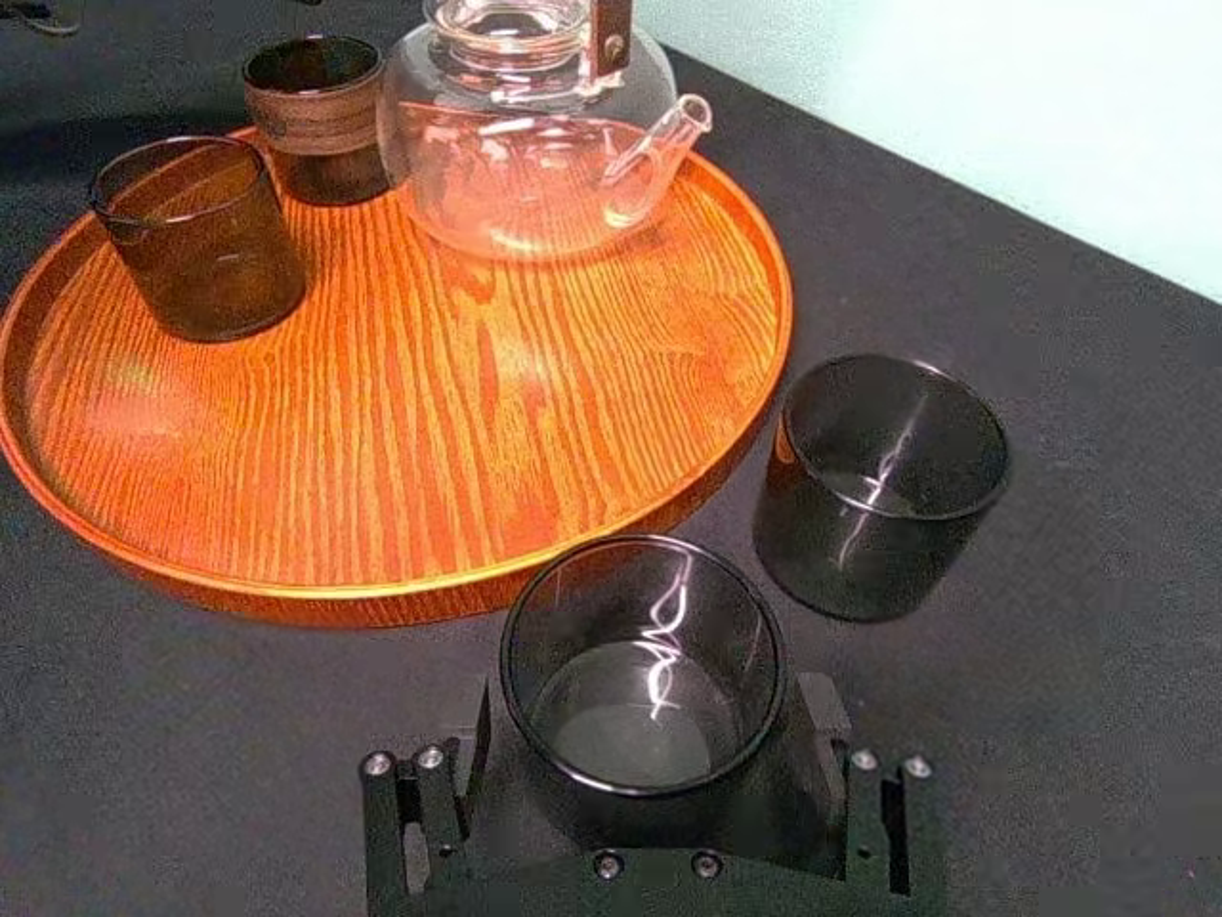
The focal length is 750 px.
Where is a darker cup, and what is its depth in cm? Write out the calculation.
Location: (243, 277)
Opposite edges: (156, 143), (251, 332)
Apparent size = √((251 − 156)² + (332 − 143)²) = 212 px
Actual size ≈ 8.8 cm
Distance = focal length × actual size ÷ apparent size = 750 × 8.8 ÷ 212 = 31.1 cm
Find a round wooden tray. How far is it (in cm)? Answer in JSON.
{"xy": [371, 463], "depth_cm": 27.8}
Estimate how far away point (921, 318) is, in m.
0.335
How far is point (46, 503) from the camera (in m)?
0.243
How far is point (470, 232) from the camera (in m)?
0.337
